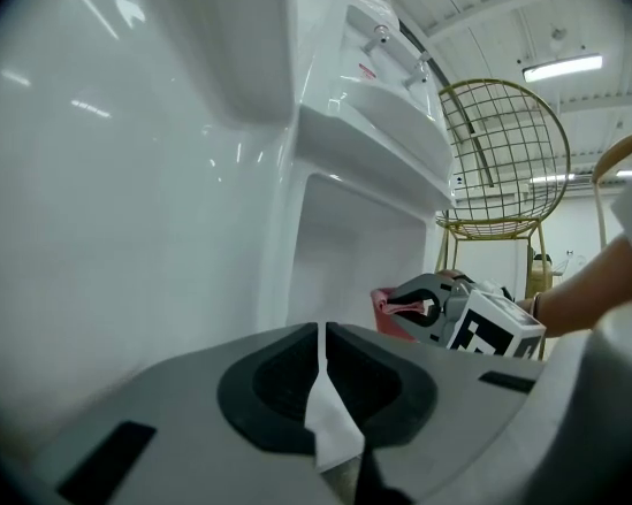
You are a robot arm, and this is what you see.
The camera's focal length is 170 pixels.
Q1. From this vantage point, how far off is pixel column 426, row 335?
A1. 18.9 centimetres from the camera.

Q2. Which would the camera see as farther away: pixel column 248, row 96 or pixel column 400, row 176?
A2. Pixel column 400, row 176, by depth.

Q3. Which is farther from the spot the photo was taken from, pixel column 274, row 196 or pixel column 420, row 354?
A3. That's pixel column 274, row 196.

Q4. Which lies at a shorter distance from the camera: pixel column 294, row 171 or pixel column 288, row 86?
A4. Closer: pixel column 288, row 86

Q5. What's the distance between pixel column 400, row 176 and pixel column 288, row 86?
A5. Around 16.1 centimetres, point to point.

